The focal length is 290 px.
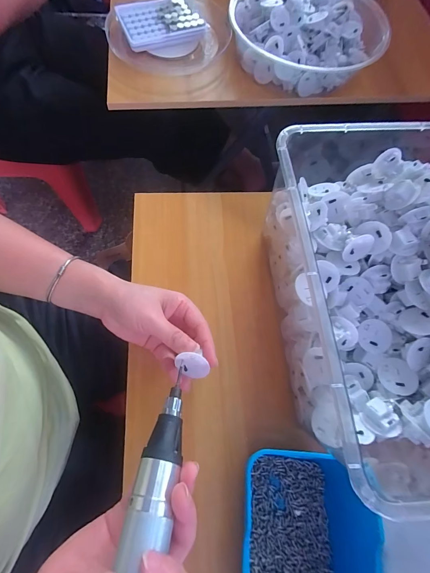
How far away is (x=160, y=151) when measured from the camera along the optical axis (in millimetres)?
674

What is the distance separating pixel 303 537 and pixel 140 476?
0.192 metres

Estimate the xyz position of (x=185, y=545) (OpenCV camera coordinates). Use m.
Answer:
(-0.022, 0.171, 0.212)

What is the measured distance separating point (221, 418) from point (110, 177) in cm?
89.0

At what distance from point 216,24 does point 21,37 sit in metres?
0.438

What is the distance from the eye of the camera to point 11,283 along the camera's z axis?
28.7cm

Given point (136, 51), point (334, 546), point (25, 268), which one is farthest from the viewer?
point (136, 51)

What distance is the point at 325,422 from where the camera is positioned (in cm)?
28.1

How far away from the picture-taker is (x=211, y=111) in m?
0.623

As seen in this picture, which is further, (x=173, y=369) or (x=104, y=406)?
(x=104, y=406)

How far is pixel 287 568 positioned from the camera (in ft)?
0.974

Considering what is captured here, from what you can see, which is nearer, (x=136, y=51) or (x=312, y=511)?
(x=312, y=511)

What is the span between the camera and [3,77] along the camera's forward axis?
1.563 ft

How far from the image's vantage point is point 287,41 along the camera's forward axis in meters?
0.424

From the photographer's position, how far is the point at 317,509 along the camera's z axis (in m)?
0.316

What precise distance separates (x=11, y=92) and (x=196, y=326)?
58.6 cm

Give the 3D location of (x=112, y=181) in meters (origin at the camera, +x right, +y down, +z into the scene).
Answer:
(-0.362, -0.371, 0.952)

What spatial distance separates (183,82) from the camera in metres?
0.421

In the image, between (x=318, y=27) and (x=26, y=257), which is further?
(x=318, y=27)

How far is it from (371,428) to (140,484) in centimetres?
20.9

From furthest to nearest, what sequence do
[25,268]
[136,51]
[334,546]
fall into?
[136,51], [334,546], [25,268]

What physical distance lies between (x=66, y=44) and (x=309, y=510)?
940 mm

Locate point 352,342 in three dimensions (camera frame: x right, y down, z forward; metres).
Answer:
(0.132, 0.052, 0.306)
